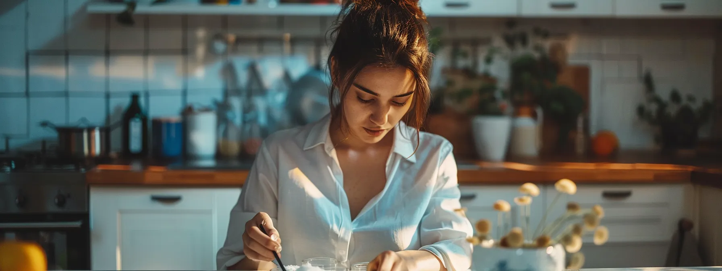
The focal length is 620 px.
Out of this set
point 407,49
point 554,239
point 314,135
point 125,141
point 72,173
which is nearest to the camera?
point 554,239

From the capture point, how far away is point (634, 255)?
2.42m

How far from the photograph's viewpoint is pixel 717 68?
303cm

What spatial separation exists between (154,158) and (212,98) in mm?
394

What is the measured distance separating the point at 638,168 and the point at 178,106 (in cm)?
199

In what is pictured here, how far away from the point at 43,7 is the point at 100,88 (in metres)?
0.44

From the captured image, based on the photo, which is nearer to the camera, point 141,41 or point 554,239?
point 554,239

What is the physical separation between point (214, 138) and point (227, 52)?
0.42m

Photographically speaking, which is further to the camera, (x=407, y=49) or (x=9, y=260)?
(x=407, y=49)

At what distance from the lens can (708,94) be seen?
305 cm

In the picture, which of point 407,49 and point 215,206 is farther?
point 215,206

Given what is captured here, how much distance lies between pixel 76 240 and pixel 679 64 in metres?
2.79

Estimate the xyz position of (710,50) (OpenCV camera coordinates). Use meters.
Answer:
(1.70, -0.41, 3.03)

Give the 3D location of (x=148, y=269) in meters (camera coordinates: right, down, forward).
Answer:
(-0.79, 0.50, 2.30)

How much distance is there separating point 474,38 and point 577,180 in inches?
36.1

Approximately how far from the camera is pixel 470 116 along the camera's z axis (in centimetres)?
289

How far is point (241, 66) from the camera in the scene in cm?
289

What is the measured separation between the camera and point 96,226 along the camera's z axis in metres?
2.29

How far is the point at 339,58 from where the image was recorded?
4.27ft

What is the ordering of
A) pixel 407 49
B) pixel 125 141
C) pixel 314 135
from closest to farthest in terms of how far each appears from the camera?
pixel 407 49
pixel 314 135
pixel 125 141

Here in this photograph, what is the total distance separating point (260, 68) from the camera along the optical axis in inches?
114

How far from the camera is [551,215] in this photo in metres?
2.36

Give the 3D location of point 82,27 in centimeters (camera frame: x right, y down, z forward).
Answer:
(-127, -49, 285)
